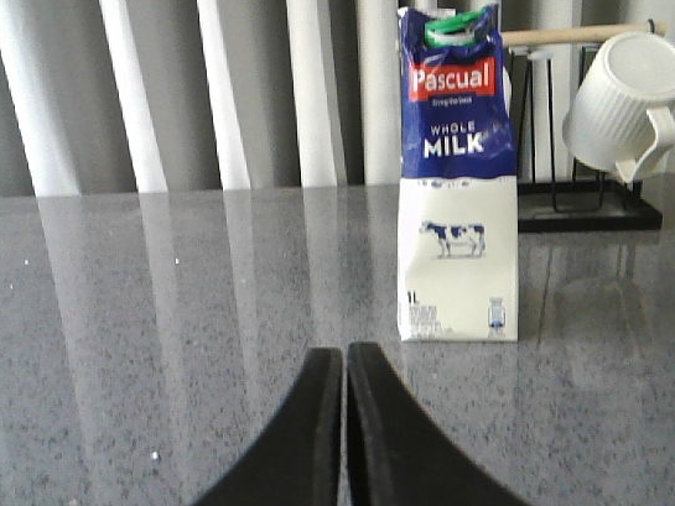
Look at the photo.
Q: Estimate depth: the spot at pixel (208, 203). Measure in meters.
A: 0.750 m
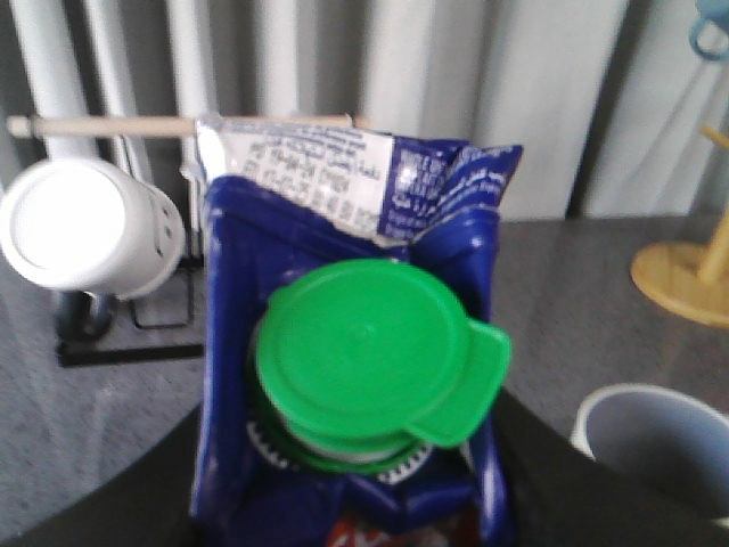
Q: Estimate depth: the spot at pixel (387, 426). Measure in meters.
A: 0.068 m
